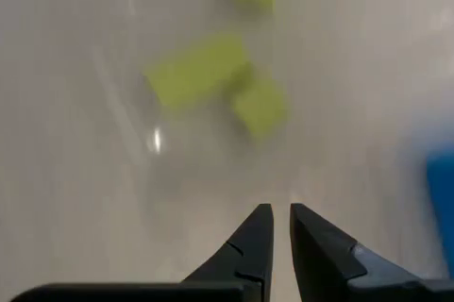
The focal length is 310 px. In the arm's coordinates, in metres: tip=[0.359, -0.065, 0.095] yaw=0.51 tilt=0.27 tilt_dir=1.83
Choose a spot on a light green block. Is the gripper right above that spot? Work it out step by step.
Light green block: pixel (192, 76)
Where the gripper would land: (263, 179)
Error right in the image ~ -0.045 m
Error up in the image ~ 0.064 m
Image right, in the arm's axes = (cos(yaw), sin(yaw)) = (cos(0.51), sin(0.51)) = (0.873, 0.488)
Image up, in the arm's axes = (-sin(yaw), cos(yaw)) = (-0.488, 0.873)
Move = error right * image right + error up * image up = -0.045 * (0.873, 0.488) + 0.064 * (-0.488, 0.873) = (-0.071, 0.034) m
New position = tip + move = (0.359, -0.065) + (-0.071, 0.034) = (0.288, -0.031) m
Length of the move = sqrt((-0.071)**2 + 0.034**2) = 0.079 m
Lined up (within 0.02 m)? 0.079 >= 0.02, so no
